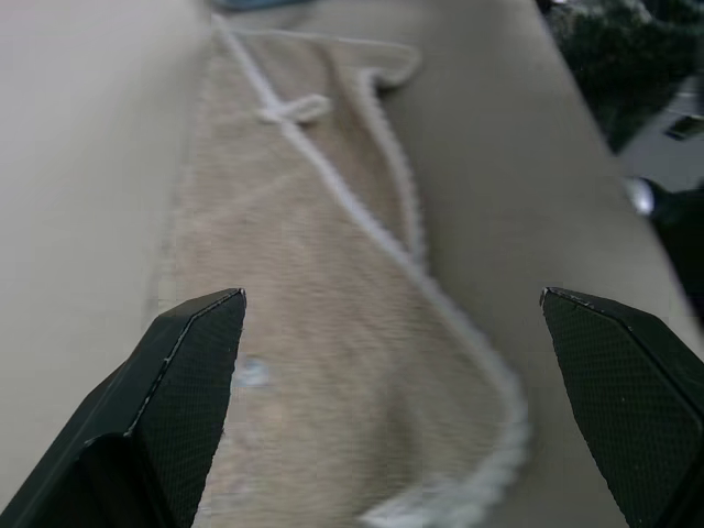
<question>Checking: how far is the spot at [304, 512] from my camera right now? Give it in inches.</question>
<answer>5.3 inches</answer>
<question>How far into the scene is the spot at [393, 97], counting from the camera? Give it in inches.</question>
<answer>11.7 inches</answer>
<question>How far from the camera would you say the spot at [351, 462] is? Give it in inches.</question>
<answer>5.7 inches</answer>
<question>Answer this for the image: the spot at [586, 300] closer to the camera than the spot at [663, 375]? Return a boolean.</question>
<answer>false</answer>
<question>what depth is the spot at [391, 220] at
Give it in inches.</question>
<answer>8.6 inches</answer>
